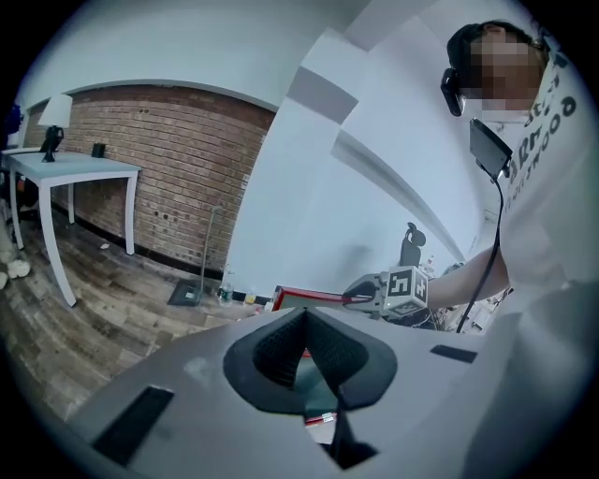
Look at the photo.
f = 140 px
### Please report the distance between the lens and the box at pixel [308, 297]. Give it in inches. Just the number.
11.7

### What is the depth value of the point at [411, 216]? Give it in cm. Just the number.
149.7

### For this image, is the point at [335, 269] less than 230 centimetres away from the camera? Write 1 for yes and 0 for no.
1

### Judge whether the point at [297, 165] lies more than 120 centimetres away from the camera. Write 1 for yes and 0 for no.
0

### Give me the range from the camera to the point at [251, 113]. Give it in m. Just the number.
0.775

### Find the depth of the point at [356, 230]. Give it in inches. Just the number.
52.2

